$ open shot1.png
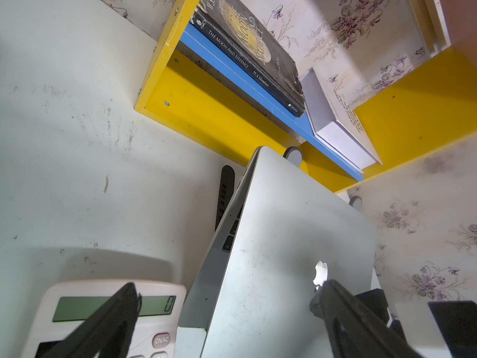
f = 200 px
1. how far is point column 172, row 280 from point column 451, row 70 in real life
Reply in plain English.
Best guess: 65.8 cm.
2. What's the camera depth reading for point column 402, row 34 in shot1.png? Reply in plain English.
Close to 49.0 cm.
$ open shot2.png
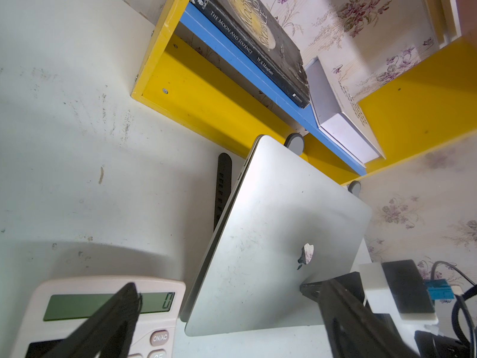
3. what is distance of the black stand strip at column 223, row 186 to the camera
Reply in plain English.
I'd say 35.0 cm.
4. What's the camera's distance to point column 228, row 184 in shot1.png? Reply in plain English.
37.8 cm, roughly.
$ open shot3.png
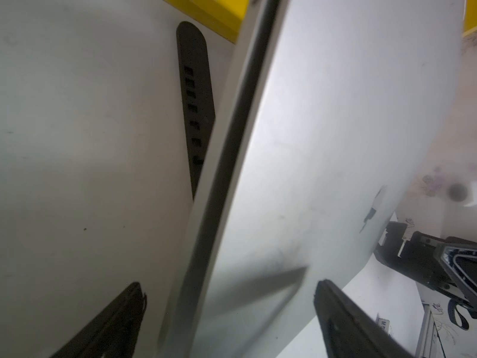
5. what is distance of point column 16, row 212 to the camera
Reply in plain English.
That's 8.8 cm.
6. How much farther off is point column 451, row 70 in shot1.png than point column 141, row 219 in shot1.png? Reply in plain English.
Approximately 18.4 cm.
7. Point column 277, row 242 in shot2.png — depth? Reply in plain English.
Close to 24.9 cm.
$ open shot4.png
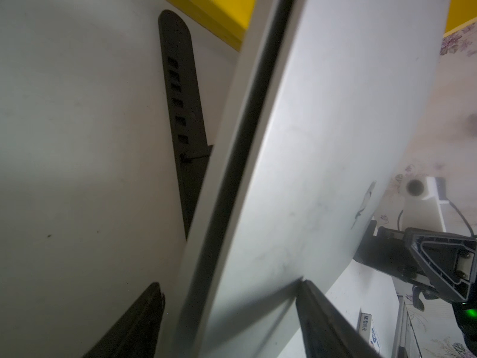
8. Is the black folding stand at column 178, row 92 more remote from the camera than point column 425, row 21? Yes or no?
Yes
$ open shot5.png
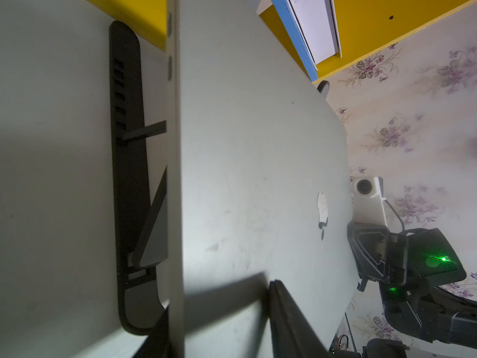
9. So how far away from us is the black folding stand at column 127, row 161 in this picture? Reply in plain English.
About 16.7 cm from the camera.
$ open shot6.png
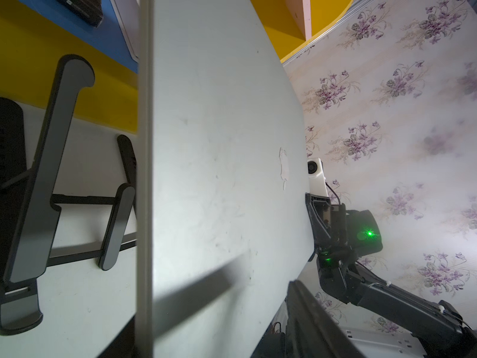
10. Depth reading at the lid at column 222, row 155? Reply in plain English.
It's roughly 8.7 cm from the lens.
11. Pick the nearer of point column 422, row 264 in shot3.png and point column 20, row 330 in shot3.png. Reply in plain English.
That's point column 20, row 330 in shot3.png.
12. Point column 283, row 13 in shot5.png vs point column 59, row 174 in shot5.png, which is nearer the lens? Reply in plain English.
point column 59, row 174 in shot5.png
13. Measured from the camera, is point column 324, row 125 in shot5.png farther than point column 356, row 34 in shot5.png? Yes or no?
No
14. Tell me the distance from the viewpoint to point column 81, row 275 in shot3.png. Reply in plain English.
Point column 81, row 275 in shot3.png sits about 9.9 cm away.
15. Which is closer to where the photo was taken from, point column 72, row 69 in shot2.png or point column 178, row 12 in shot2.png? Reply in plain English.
Point column 178, row 12 in shot2.png sits closer.
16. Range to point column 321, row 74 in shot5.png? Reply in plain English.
Looks like 39.2 cm.
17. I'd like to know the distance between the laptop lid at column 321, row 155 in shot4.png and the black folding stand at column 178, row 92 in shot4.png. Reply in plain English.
It comes to 12.9 cm.
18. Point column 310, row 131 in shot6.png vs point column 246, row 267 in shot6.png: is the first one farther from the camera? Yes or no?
Yes
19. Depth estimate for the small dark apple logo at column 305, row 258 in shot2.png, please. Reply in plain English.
The small dark apple logo at column 305, row 258 in shot2.png sits about 28.5 cm away.
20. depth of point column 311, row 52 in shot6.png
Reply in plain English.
I'd estimate 80.9 cm.
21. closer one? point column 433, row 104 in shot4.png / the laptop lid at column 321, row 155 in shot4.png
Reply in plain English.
The closer one is the laptop lid at column 321, row 155 in shot4.png.
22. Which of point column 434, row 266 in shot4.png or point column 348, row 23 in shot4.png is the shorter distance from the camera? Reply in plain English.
Point column 348, row 23 in shot4.png is in front.
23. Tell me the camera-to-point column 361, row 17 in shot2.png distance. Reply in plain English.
Maybe 45.1 cm.
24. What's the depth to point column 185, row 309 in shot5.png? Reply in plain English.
It's roughly 6.0 cm from the lens.
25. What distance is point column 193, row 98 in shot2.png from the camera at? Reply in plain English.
37.2 cm.
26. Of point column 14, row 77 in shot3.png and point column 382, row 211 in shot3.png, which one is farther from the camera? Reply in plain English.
It's point column 382, row 211 in shot3.png.
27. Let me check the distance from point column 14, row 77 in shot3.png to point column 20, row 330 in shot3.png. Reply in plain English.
11.1 cm or so.
